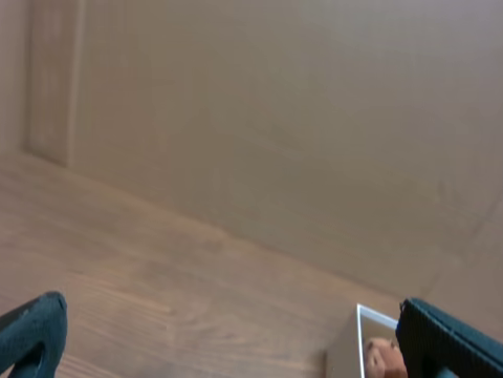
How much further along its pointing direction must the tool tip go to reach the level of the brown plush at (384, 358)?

Approximately 0.204 m.

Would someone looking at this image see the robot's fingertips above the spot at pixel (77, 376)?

Yes.

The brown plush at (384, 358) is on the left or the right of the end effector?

Right.

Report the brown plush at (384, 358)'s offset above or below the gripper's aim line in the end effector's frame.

Down by 0.287 m.

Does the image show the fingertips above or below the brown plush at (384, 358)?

Above.

